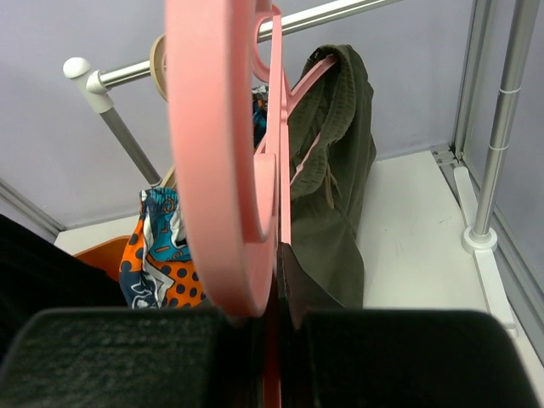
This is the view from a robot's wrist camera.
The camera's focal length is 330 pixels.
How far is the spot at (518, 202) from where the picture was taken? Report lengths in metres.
0.619 metres
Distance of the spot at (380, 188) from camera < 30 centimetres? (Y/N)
N
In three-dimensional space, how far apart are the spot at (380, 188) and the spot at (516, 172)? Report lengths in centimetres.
27.1 centimetres
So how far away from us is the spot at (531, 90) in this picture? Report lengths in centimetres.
52.6 centimetres
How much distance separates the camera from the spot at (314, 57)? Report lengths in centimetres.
46.3 centimetres
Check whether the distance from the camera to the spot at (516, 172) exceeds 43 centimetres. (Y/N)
Y
